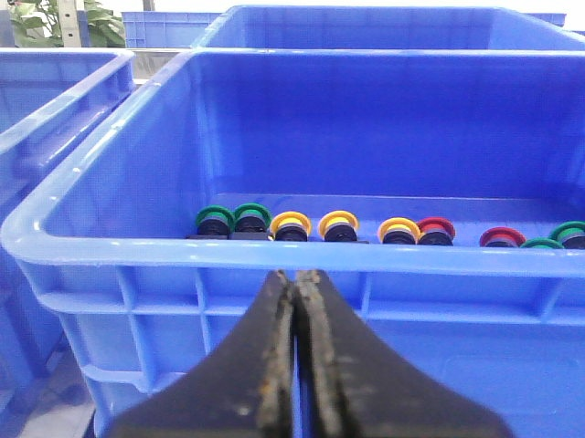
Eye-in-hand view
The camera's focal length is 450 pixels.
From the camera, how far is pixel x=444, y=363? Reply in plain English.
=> About 20.1cm from the camera.
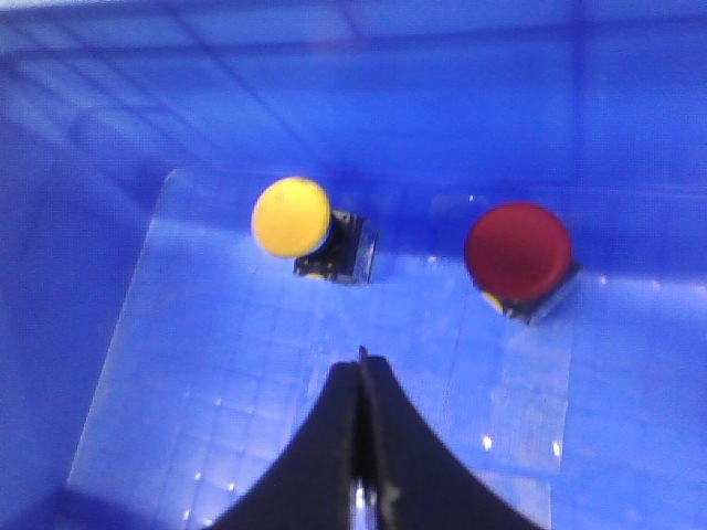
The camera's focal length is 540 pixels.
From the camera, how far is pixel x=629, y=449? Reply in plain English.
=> About 24.4cm from the camera.
